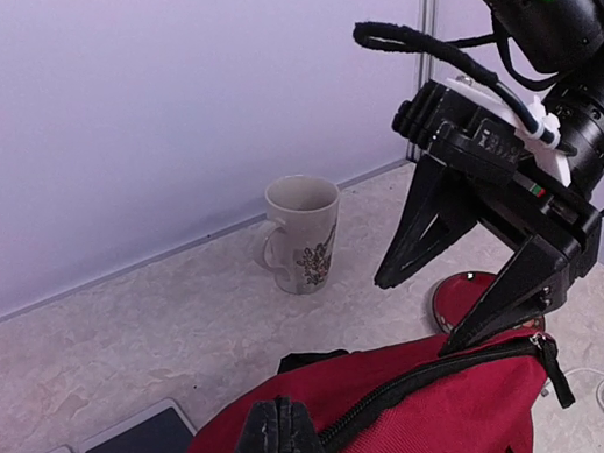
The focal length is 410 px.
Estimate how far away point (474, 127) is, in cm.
13.0
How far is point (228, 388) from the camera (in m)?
0.425
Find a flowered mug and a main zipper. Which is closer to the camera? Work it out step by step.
Flowered mug: pixel (300, 234), depth ≈ 48.4 cm
Main zipper: pixel (423, 382), depth ≈ 15.5 cm
Compare the depths: 15.5 < 48.4
Closer to the camera: main zipper
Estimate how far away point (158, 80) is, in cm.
53.4
